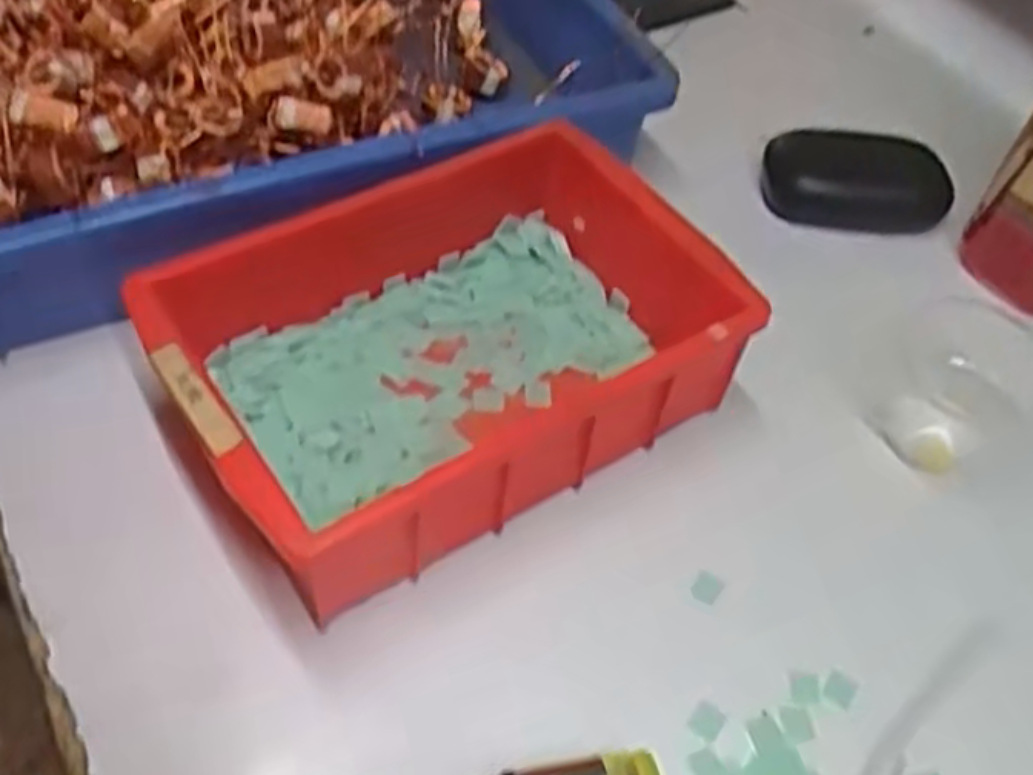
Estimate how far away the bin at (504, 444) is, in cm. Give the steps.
Endpoints: (208, 466), (680, 211)
Physical span ≈ 20.2 cm
Span in the image = √((680 − 208)² + (466 − 211)²) = 536 px
Focal length ≈ 1020 px
Distance = focal length × physical span / span in the image = 1020 × 20.2 / 536 = 38.4 cm
